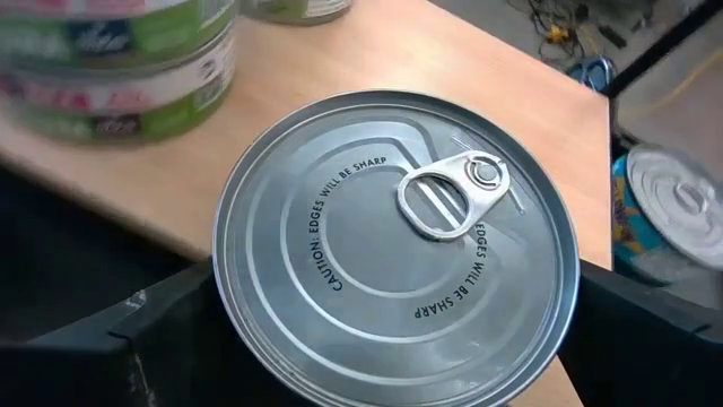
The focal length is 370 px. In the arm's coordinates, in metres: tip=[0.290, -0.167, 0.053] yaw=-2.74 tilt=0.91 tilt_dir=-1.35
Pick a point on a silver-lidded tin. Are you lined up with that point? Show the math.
Silver-lidded tin: pixel (395, 242)
Going straight down, the gripper lands at: (396, 266)
Gap right in the image ≈ -0.008 m
Gap up in the image ≈ -0.003 m
Image right, in the arm's axes = (cos(yaw), sin(yaw)) = (cos(-2.74), sin(-2.74)) = (-0.920, -0.391)
Image up, in the arm's axes = (-sin(yaw), cos(yaw)) = (0.391, -0.920)
Move = gap right · image right + gap up · image up = -0.008 · (-0.920, -0.391) + (-0.003) · (0.391, -0.920) = (0.006, 0.006) m
Goal = tip + move = (0.290, -0.167) + (0.006, 0.006) = (0.296, -0.161) m
Length of the move = √(0.006² + 0.006²) = 0.008 m
Lined up (within 0.02 m)? 0.008 < 0.02, so yes
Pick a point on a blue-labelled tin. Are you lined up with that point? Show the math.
Blue-labelled tin: pixel (667, 215)
Going straight down, the gripper lands at: (396, 266)
Gap right in the image ≈ 0.185 m
Gap up in the image ≈ 0.065 m
Image right, in the arm's axes = (cos(yaw), sin(yaw)) = (cos(-2.74), sin(-2.74)) = (-0.920, -0.391)
Image up, in the arm's axes = (-sin(yaw), cos(yaw)) = (0.391, -0.920)
Move = gap right · image right + gap up · image up = 0.185 · (-0.920, -0.391) + 0.065 · (0.391, -0.920) = (-0.145, -0.132) m
Goal = tip + move = (0.290, -0.167) + (-0.145, -0.132) = (0.145, -0.299) m
Length of the move = √((-0.145)² + (-0.132)²) = 0.196 m
Lined up (within 0.02 m)? 0.196 ≥ 0.02, so no
